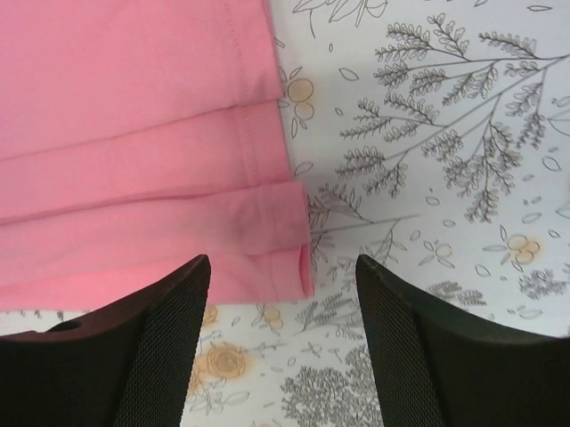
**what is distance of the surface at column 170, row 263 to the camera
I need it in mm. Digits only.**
214

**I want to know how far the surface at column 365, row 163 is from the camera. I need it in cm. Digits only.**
17.9

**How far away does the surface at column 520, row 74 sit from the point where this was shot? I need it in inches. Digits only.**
6.2

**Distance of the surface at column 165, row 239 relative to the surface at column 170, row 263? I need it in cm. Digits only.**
1.6

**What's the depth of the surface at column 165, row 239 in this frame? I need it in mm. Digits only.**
208

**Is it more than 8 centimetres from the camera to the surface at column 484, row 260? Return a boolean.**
true

